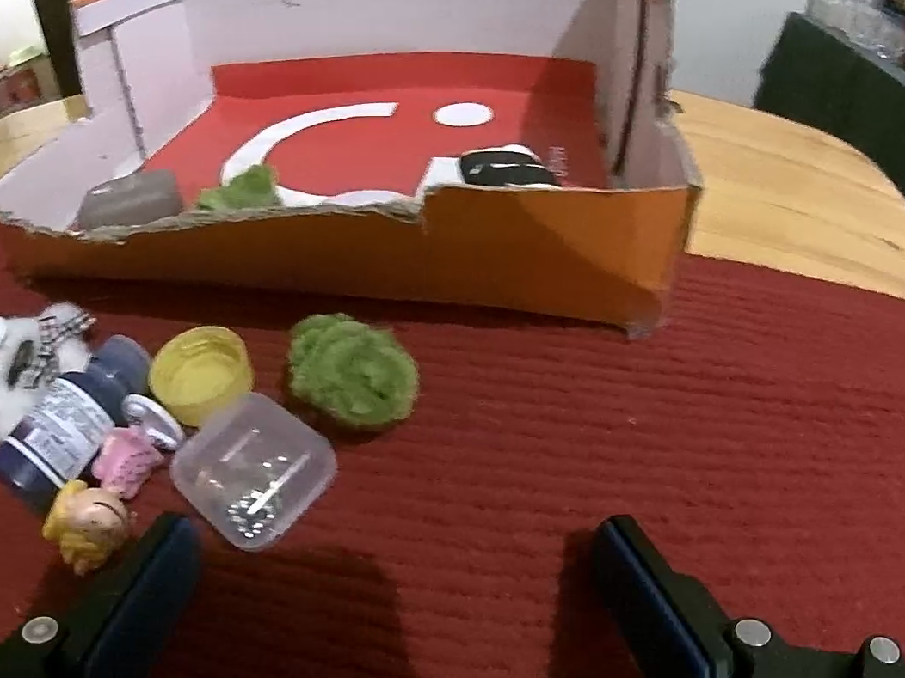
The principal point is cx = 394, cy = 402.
where is the blue bottle relative to the camera? answer as x, y, z in mm, using x right, y down, z forward.
Answer: (-88, 9, 126)
What is the position of the green pompom expressed in the camera frame? Axes: x right, y down, z forward. Answer in mm.
Answer: (-10, -3, 133)
how far is the white plush from the camera along each axis (x right, y down, z forward)? give three numbers in mm.
Answer: (-123, -8, 147)
